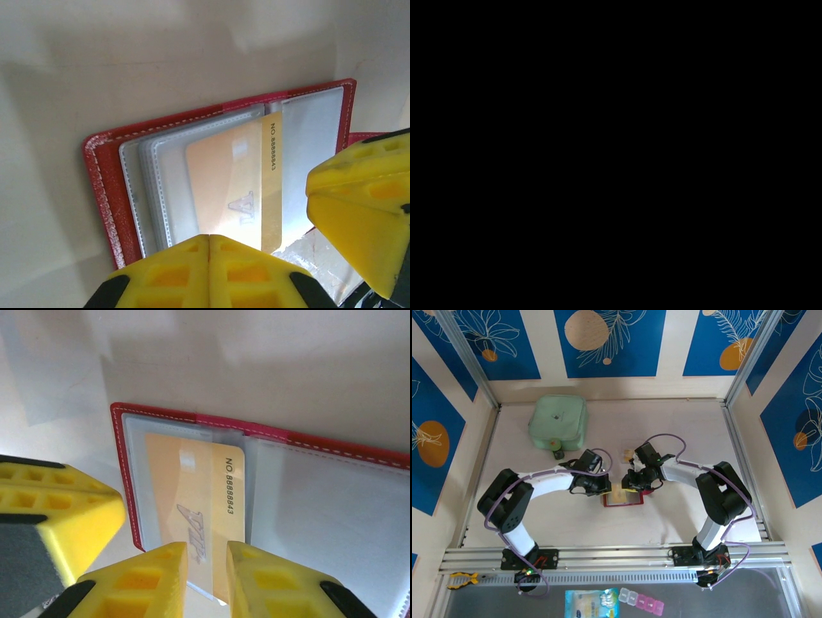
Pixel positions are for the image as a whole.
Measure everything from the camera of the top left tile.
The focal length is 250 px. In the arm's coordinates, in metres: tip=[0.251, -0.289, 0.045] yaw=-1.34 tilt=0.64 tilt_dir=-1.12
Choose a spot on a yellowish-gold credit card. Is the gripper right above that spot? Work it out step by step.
Yellowish-gold credit card: pixel (224, 179)
Where the gripper would land: (187, 228)
Offset right in the image ≈ 0.019 m
Offset up in the image ≈ 0.017 m
Image right, in the arm's axes = (cos(yaw), sin(yaw)) = (cos(-1.34), sin(-1.34)) = (0.229, -0.973)
Image up, in the arm's axes = (-sin(yaw), cos(yaw)) = (0.973, 0.229)
Move = offset right × image right + offset up × image up = 0.019 × (0.229, -0.973) + 0.017 × (0.973, 0.229) = (0.021, -0.015) m
Goal = tip + move = (0.251, -0.289) + (0.021, -0.015) = (0.272, -0.304) m
Distance to move = √(0.021² + (-0.015)²) = 0.026 m
Lined up (within 0.02 m)? 0.026 ≥ 0.02, so no
